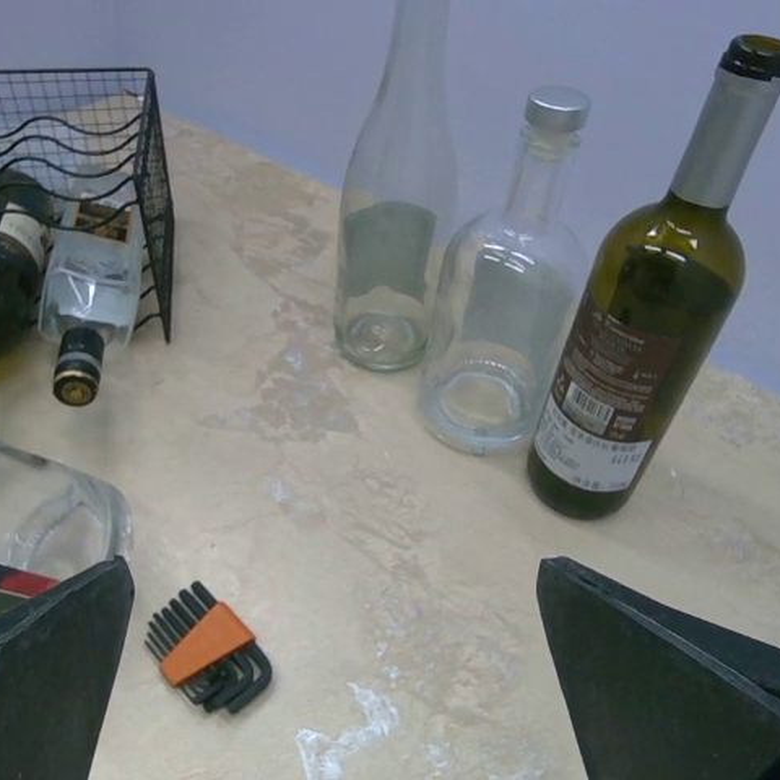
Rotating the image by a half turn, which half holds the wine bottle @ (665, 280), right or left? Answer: Left.
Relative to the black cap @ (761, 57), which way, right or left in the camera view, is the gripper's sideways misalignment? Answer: Left.
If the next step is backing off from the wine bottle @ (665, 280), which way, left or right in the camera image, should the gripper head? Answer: Left.
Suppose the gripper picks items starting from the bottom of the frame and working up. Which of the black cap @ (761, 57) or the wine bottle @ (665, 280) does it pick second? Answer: The black cap.
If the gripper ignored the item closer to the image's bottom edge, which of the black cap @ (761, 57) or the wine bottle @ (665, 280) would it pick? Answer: The black cap.
